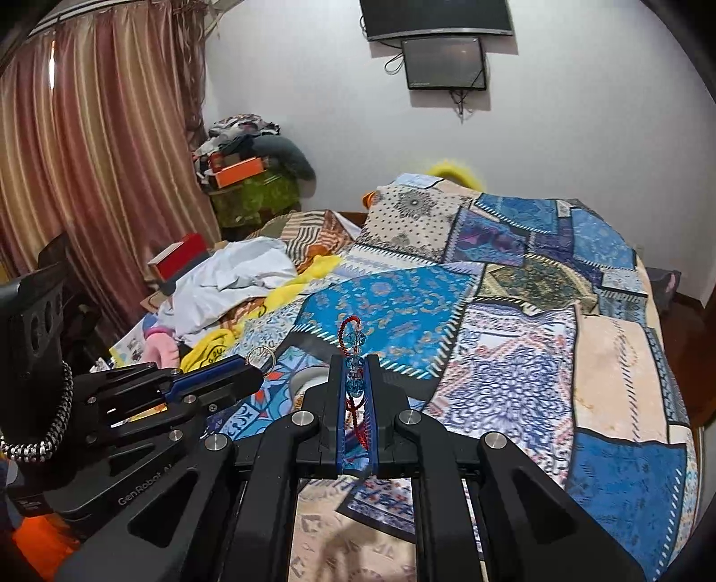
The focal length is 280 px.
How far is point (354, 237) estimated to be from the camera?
1.06 metres

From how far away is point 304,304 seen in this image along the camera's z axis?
42.1 cm

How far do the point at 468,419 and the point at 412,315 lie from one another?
0.18 meters

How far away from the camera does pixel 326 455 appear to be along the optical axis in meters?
0.07

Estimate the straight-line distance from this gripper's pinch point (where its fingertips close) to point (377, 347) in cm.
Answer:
22.5

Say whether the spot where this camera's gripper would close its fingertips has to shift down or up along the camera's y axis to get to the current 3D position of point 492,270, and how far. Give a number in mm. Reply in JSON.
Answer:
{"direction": "up", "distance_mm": 84}

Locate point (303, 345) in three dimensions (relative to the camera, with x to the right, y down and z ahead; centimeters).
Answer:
(-5.9, 6.4, 35.3)

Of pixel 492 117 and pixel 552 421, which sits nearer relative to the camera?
pixel 552 421

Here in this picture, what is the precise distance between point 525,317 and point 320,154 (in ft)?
5.34

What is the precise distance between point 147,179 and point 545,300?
201.4cm

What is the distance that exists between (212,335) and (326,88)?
4.842 ft

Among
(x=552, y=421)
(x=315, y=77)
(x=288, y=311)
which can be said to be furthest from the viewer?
(x=315, y=77)

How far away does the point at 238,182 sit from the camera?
140.4 centimetres

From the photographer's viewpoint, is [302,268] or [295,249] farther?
[295,249]

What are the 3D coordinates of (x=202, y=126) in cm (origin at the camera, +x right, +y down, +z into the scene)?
(-112.1, -130.4, 161.0)

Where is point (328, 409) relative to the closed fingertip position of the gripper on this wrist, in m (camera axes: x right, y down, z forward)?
(-0.008, -0.001, -0.047)

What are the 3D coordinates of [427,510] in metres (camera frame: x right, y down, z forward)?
(0.017, 0.046, 0.045)

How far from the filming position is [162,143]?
1.29 m

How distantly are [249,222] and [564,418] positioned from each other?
1700 mm

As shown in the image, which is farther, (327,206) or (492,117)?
(327,206)

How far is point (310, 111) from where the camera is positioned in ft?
4.65

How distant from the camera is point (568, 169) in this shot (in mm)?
949

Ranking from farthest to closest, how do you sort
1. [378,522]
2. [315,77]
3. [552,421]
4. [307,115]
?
[307,115]
[315,77]
[552,421]
[378,522]

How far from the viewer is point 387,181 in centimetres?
152.1

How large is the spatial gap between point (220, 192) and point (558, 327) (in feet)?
5.75

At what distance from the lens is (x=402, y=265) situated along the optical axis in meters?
0.60

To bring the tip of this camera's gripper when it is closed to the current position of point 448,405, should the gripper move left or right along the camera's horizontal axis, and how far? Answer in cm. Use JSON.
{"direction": "right", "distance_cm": 9.1}
